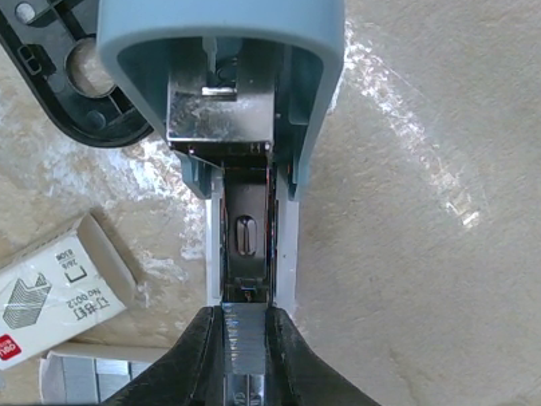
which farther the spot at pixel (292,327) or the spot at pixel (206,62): The spot at pixel (292,327).
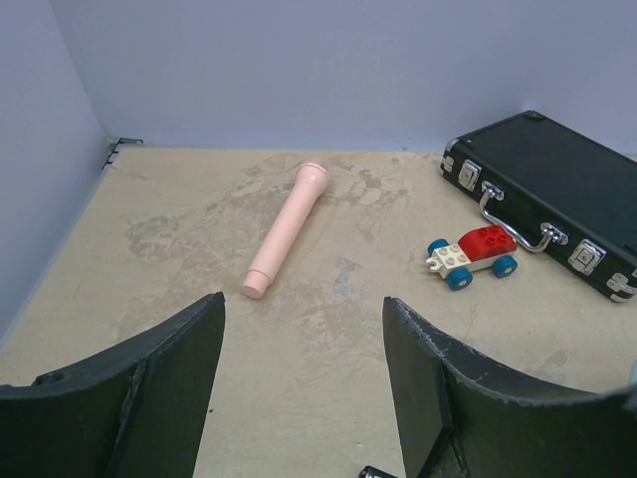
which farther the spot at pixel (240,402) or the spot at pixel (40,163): The spot at pixel (40,163).
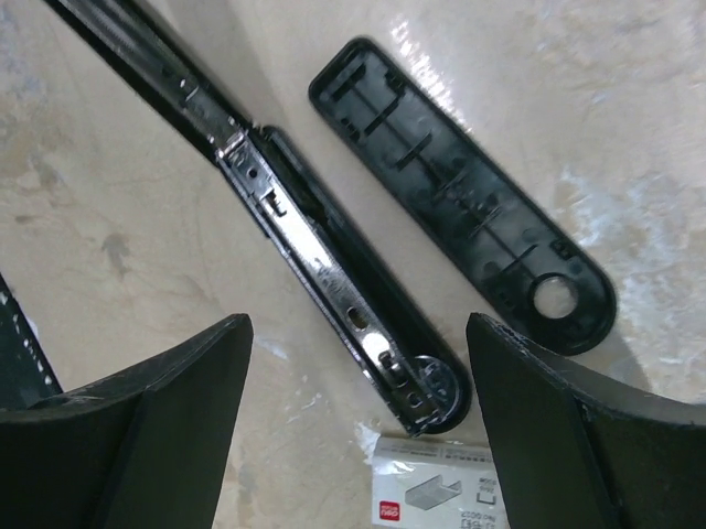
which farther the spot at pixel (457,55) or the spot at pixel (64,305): The spot at pixel (64,305).
